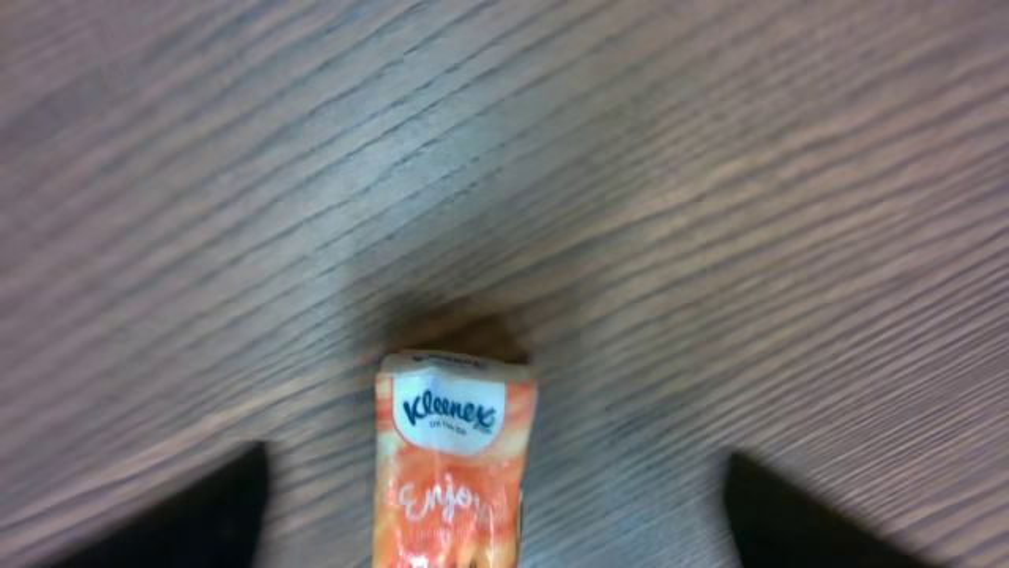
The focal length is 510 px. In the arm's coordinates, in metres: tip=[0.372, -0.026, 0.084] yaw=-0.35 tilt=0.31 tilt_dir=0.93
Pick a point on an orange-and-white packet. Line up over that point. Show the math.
Orange-and-white packet: at (453, 399)
Going straight down, the gripper lands at: (480, 364)
Gap right in the picture ≈ -0.009 m
Gap up in the picture ≈ -0.010 m
Picture right, in the arm's axes = (cos(yaw), sin(yaw)) = (cos(-0.35), sin(-0.35)) = (0.939, -0.343)
Picture up, in the arm's axes = (-sin(yaw), cos(yaw)) = (0.343, 0.939)
Move = gap right × picture right + gap up × picture up = -0.009 × (0.939, -0.343) + (-0.010) × (0.343, 0.939) = (-0.012, -0.006) m
New position = tip + move = (0.372, -0.026) + (-0.012, -0.006) = (0.360, -0.032) m
Distance to move = √((-0.012)² + (-0.006)²) = 0.013 m
Already lined up (within 0.02 m)? 0.013 < 0.02, so yes
